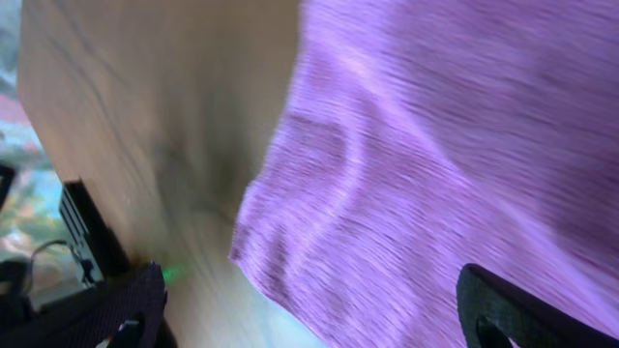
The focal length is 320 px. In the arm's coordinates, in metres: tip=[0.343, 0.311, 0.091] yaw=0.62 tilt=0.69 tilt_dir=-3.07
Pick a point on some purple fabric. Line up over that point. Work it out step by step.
Purple fabric: at (441, 167)
Spot straight below the gripper: (409, 222)
Gap right in the picture ≈ 0.016 m
Gap up in the picture ≈ 0.031 m
Picture right, in the arm's axes = (cos(yaw), sin(yaw)) = (cos(0.62), sin(0.62)) = (0.814, 0.581)
Picture up, in the arm's axes = (-sin(yaw), cos(yaw)) = (-0.581, 0.814)
Move = gap right × picture right + gap up × picture up = 0.016 × (0.814, 0.581) + 0.031 × (-0.581, 0.814) = (-0.005, 0.035) m
Target = tip + move = (0.343, 0.311) + (-0.005, 0.035) = (0.338, 0.346) m
Length of the move = √((-0.005)² + 0.035²) = 0.035 m
Already lined up (within 0.02 m)? 0.035 ≥ 0.02, so no
